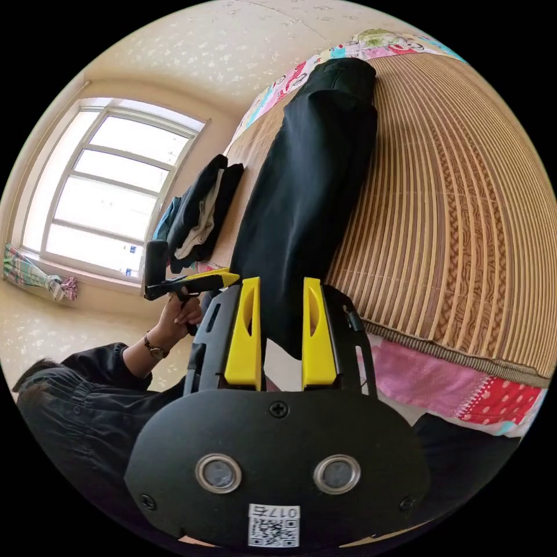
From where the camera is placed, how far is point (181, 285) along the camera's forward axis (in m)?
0.247

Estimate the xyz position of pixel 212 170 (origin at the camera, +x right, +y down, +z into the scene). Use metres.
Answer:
(-0.224, -0.398, 0.462)

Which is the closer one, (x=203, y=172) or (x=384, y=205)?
(x=384, y=205)

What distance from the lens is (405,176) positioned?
0.412ft

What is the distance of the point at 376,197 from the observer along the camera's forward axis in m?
0.152

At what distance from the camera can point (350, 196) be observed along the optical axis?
0.535ft

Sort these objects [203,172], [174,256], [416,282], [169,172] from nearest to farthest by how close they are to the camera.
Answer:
[416,282] < [203,172] < [174,256] < [169,172]

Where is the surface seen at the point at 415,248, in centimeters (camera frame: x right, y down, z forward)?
(12.8, -3.3, 11.4)

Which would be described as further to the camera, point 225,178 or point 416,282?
point 225,178

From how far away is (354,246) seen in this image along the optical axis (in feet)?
0.546

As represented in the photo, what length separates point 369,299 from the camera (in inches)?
5.56

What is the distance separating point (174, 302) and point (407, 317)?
34.6 centimetres

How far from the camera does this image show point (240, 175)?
50.5 cm

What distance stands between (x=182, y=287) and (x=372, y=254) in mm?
279

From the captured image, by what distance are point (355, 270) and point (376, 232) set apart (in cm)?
4.7

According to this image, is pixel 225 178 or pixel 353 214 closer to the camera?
pixel 353 214

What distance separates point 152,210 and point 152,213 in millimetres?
67

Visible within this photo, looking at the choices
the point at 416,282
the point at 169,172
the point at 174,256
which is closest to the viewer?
the point at 416,282

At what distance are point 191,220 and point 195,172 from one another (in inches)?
52.46

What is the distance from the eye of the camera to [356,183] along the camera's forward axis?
0.158 meters

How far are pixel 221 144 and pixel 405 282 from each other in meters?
2.004

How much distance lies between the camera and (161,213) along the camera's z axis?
1.192 m

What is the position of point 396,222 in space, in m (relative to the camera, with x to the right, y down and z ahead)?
(0.122, -0.062, 0.132)
